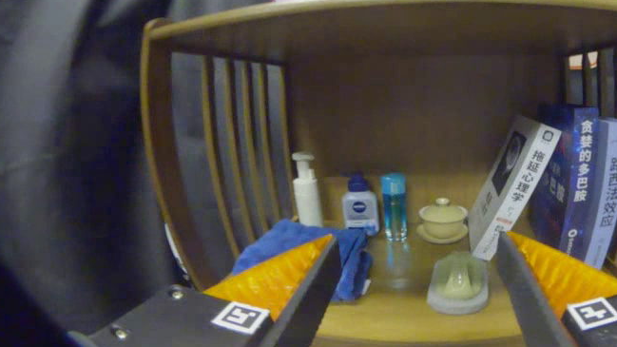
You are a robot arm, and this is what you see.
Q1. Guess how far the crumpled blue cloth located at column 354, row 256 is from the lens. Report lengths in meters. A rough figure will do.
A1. It's 0.39m away.

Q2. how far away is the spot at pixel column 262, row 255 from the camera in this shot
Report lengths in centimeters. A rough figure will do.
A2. 41cm from the camera.

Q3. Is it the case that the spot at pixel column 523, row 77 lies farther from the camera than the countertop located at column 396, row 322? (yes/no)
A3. Yes.

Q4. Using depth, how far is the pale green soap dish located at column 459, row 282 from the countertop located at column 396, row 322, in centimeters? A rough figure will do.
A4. That's roughly 9cm.

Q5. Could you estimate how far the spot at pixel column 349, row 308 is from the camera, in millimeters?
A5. Roughly 364mm.

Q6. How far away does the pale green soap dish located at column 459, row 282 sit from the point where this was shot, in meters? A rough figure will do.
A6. It's roughly 0.31m from the lens.

